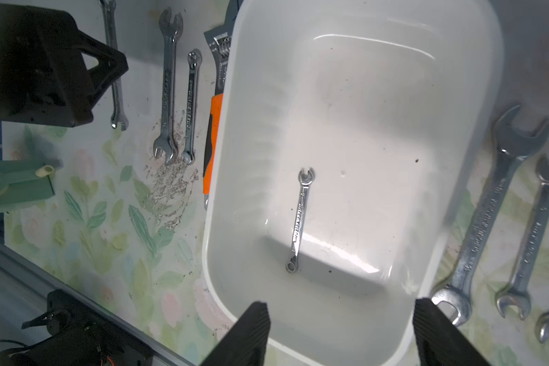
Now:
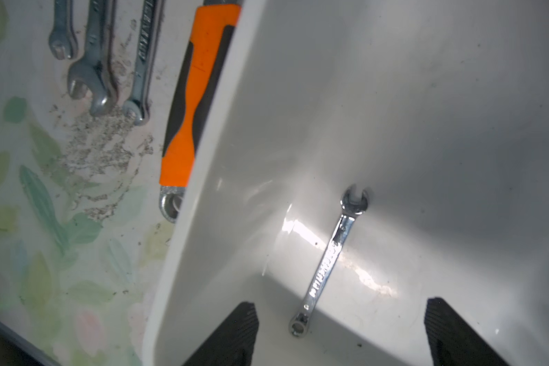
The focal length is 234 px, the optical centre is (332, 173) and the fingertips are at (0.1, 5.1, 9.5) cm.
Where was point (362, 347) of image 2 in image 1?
[332, 272]
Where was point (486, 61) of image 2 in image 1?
[352, 86]
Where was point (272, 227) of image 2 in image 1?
[265, 204]
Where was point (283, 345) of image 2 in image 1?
[284, 281]
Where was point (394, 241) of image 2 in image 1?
[332, 195]
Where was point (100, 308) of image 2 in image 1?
[176, 289]
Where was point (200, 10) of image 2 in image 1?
[213, 98]
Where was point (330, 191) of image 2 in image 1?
[292, 174]
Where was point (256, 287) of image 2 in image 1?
[263, 246]
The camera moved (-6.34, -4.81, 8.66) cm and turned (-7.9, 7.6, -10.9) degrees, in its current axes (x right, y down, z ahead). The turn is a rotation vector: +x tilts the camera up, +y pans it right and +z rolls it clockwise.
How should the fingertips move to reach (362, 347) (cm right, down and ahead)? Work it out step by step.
Same point in image 1: (332, 272)
Lens distortion: small
Without the rotation = (332, 272) rotated by (7.9, -7.6, 10.9) degrees = (286, 232)
Parallax in y = 232 - 347 = -115 px
Pixels from centre = 232 - 173 = 59 px
Depth = (focal length * move down - pixels from centre * move ahead) / parallax = (234 * (-4.81) - 59 * 8.66) / (-115) = (-1125.54 - 510.94) / (-115) = -1636.48 / (-115) = 14.2 cm
Right of the camera ~ 1.8 cm
Down from the camera ~ 9.8 cm
From the fingertips = (right, down, depth) - fingertips = (1.8, 9.8, 14.2) - (0.1, 5.1, 9.5) = (1.7, 4.7, 4.7) cm
Would the fingertips close on that exact spot? no
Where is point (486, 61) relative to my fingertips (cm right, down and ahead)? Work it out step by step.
Same point in image 1: (352, 86)
Lens distortion: small
Without the rotation = (352, 86) rotated by (7.9, -7.6, 10.9) degrees = (341, 51)
Parallax in x = 341 - 486 = -145 px
Pixels from centre = 341 - 332 = 9 px
Depth = (focal length * move right - pixels from centre * move ahead) / parallax = (234 * (-6.34) - 9 * 8.66) / (-145) = (-1483.56 - 77.94) / (-145) = -1561.5 / (-145) = 10.8 cm
Right of the camera ~ 7.1 cm
Down from the camera ~ -4.8 cm
From the fingertips = (right, down, depth) - fingertips = (7.1, -4.8, 10.8) - (0.1, 5.1, 9.5) = (7.0, -9.9, 1.3) cm
Would the fingertips close on that exact spot? no
